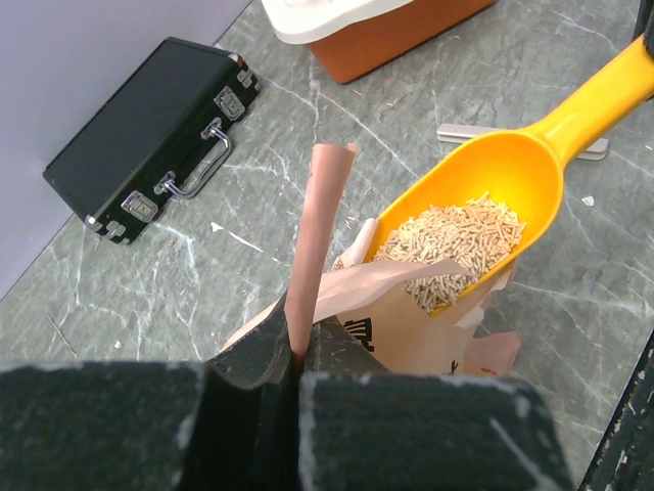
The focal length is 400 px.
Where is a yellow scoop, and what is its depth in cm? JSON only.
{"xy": [516, 164], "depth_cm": 19.2}
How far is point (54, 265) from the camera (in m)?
0.59
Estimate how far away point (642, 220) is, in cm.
30.5
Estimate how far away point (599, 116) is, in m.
0.17
